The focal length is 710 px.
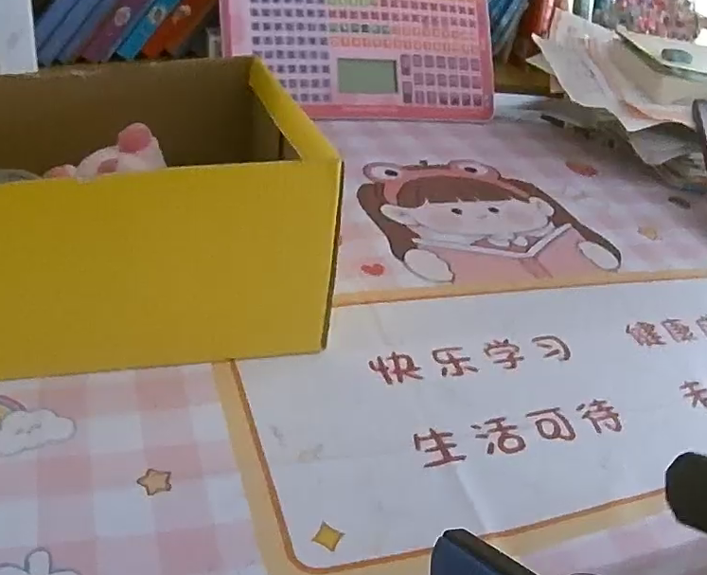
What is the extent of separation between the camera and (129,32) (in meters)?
0.748

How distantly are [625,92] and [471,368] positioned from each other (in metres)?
0.477

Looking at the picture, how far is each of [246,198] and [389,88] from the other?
0.478 m

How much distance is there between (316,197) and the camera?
0.352 meters

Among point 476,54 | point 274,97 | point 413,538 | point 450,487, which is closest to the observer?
point 413,538

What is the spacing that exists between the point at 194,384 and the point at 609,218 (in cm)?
43.7

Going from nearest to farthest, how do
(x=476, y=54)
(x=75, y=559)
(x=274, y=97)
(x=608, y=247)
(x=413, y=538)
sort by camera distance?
(x=75, y=559)
(x=413, y=538)
(x=274, y=97)
(x=608, y=247)
(x=476, y=54)

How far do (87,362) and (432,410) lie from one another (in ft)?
0.622

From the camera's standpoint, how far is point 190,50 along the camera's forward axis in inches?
30.73

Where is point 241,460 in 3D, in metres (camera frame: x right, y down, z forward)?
(-0.053, 0.083, 0.329)

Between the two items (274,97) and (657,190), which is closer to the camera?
(274,97)

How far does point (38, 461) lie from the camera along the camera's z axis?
12.09 inches

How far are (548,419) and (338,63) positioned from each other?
1.628 ft

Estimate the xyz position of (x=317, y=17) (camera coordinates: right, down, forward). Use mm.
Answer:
(-29, -295, 735)

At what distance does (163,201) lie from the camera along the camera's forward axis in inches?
12.80

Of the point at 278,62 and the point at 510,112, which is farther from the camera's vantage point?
the point at 510,112

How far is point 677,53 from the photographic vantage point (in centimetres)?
74.5

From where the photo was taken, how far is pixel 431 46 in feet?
2.561

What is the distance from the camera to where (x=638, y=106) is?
2.308 ft

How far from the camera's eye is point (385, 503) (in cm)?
32.0

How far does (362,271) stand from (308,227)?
13.7cm

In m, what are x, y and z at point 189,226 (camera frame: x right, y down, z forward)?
(-0.079, -0.030, 0.337)
